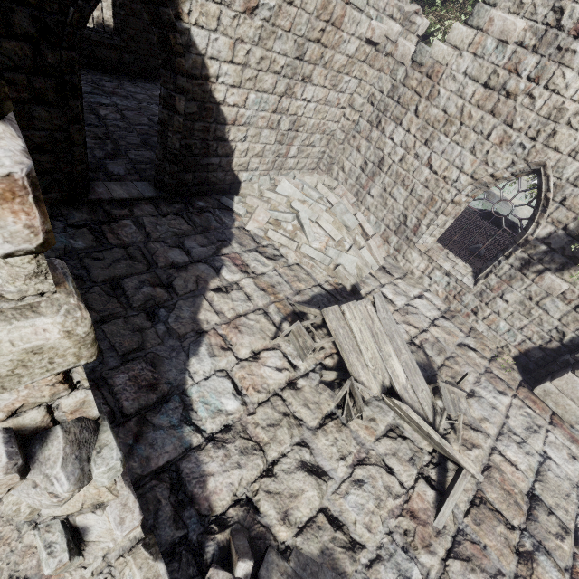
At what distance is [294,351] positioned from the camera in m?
5.80

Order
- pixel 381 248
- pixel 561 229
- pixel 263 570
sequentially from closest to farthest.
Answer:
pixel 263 570
pixel 561 229
pixel 381 248

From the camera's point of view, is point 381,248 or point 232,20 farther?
point 381,248

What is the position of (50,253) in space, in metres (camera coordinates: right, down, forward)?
(-4.34, -0.65, 5.25)

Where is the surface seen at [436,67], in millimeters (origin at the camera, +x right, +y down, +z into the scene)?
(3832, -5790, 7547)

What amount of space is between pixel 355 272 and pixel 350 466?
16.6ft

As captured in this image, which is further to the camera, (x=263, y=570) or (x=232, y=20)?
(x=232, y=20)

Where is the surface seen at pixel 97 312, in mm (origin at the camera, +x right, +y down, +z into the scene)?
(-3227, 387, 4859)

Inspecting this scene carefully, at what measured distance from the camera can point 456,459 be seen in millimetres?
4762

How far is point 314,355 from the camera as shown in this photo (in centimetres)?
579

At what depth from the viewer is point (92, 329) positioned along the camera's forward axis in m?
1.63

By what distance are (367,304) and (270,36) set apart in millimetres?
6163

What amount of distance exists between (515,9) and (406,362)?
791 centimetres

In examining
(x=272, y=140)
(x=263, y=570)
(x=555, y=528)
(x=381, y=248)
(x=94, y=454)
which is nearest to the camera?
(x=94, y=454)

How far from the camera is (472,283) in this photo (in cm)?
833

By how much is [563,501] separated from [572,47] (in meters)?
8.88

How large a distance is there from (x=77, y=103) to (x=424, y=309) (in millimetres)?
9141

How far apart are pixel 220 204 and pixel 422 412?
7.16 metres

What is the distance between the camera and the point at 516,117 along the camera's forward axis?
6668 mm

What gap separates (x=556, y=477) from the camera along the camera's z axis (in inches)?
229

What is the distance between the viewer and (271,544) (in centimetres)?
363

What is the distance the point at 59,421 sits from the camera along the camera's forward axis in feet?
6.63

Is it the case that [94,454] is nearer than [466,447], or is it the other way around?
[94,454]
